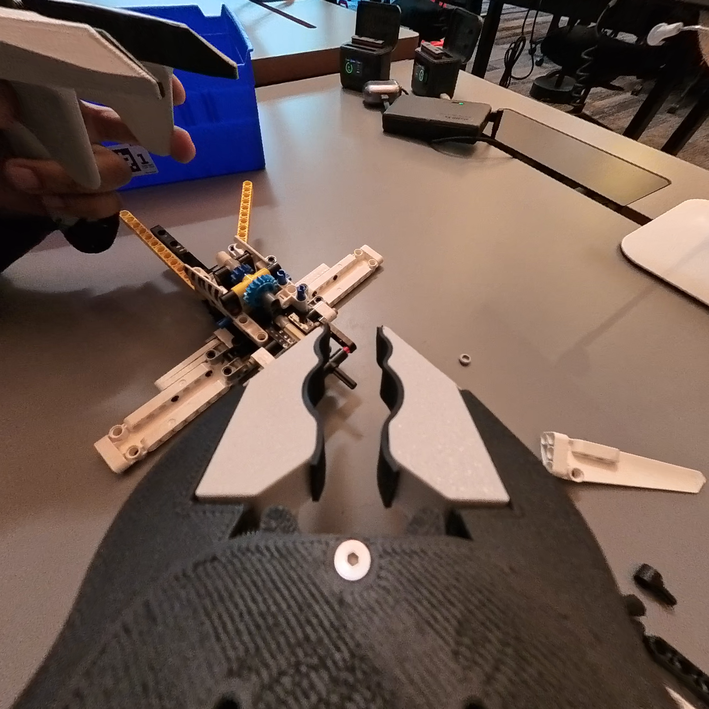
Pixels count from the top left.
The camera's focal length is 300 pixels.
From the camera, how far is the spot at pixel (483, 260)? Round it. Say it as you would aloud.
twenty-seven centimetres

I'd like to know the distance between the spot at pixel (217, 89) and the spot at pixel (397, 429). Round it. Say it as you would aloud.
thirty-six centimetres

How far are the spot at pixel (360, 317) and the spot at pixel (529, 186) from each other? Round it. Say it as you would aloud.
twenty-seven centimetres

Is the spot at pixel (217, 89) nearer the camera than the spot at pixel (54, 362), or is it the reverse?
the spot at pixel (54, 362)

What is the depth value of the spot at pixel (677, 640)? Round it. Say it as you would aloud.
thirteen centimetres

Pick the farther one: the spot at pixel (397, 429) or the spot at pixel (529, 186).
the spot at pixel (529, 186)

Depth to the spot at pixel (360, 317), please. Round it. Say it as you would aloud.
twenty-three centimetres

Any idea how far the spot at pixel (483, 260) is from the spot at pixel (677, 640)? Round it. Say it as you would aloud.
twenty-five centimetres

